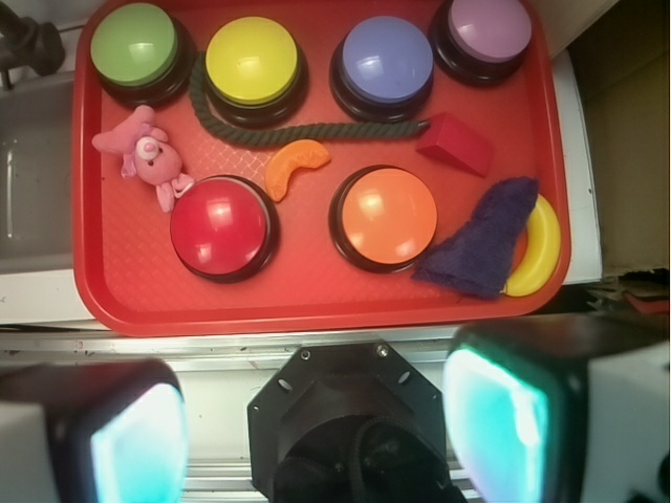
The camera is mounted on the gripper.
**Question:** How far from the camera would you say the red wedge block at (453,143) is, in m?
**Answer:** 0.272 m or so.

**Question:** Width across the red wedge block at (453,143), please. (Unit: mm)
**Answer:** Just about 35 mm.

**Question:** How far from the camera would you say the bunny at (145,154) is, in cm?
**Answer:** That's 25.3 cm.

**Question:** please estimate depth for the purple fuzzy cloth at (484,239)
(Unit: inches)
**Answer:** It's roughly 10.3 in from the lens.

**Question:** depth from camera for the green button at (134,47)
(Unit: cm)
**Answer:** Roughly 25.3 cm from the viewpoint.

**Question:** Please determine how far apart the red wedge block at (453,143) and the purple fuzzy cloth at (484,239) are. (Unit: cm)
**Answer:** About 8.1 cm.

